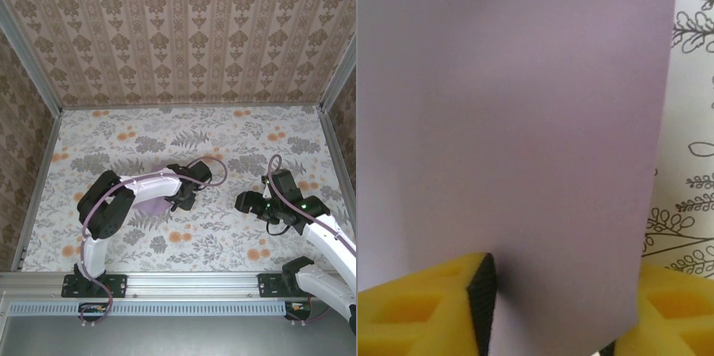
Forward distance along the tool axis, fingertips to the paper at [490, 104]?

0.8 cm

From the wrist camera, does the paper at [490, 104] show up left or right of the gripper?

Left

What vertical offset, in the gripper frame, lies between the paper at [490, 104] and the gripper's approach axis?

Up 4.4 cm

